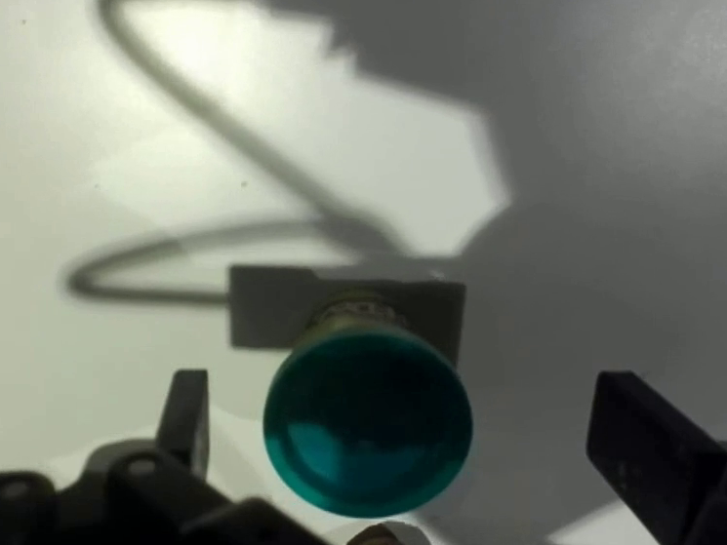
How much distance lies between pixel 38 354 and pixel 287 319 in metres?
0.084

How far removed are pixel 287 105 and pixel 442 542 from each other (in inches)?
6.25

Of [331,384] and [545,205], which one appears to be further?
[545,205]

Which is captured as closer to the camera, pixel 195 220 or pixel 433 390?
pixel 433 390

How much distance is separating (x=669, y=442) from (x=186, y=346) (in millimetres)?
144

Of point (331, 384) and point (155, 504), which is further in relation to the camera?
point (331, 384)

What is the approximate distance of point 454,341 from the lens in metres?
0.231

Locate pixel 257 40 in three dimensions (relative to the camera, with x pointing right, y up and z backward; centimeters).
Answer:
(-3.0, 6.5, -19.9)

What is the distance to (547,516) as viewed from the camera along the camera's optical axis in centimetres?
25.2

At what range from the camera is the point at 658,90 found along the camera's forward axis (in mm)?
210

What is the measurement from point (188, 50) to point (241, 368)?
100mm

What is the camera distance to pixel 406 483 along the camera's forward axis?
0.601 feet

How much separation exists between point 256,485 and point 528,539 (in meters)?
0.096

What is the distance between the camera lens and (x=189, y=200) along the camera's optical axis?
0.212 metres

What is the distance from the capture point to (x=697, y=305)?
0.757 feet

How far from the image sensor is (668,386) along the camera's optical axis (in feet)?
0.784

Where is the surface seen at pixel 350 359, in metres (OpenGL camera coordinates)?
(-0.003, -0.021, -0.173)

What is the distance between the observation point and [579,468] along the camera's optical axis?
24.7cm

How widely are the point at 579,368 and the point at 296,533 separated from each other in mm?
164

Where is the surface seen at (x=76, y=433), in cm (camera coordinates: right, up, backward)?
(-9.9, -5.6, -23.5)

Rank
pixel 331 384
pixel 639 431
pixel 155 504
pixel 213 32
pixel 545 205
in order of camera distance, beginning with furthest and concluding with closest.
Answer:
pixel 545 205 → pixel 213 32 → pixel 331 384 → pixel 639 431 → pixel 155 504

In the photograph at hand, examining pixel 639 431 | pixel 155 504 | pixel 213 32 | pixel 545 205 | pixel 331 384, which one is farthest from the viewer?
pixel 545 205

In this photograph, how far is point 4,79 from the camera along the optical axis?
7.82 inches
